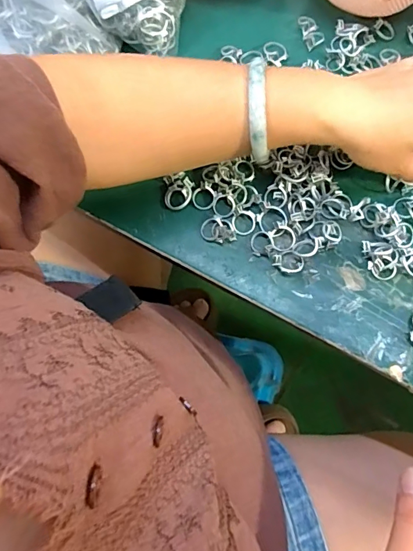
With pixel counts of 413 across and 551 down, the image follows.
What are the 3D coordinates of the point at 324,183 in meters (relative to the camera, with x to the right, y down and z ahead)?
(0.094, -0.073, 0.326)

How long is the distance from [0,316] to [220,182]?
7.66 inches

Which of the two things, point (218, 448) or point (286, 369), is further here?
point (286, 369)

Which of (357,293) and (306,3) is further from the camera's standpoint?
(306,3)

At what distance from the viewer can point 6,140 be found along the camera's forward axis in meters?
0.221

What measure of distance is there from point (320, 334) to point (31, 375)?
197 mm

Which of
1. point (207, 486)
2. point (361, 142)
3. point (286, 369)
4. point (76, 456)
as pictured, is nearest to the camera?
point (76, 456)

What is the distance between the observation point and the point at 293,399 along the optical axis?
3.336ft

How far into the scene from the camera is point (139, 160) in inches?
10.80

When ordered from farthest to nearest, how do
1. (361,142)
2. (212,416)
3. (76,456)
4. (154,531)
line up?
(212,416)
(361,142)
(154,531)
(76,456)

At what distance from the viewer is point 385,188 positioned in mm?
321

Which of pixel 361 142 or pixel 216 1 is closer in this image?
pixel 361 142

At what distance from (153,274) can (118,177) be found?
11.67 inches

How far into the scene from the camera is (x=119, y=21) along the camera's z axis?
366 millimetres

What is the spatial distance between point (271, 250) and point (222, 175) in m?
0.071

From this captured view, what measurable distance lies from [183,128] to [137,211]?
10.5 cm

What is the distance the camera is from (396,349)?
0.974 feet

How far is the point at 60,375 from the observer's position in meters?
0.180

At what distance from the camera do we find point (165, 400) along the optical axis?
0.216 metres

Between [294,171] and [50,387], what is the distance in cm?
23.0

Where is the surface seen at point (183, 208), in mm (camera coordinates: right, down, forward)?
(-17, -55, 343)

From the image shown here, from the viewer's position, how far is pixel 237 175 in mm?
336

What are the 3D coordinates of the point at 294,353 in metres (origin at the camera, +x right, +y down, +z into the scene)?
(0.212, 0.175, 1.038)
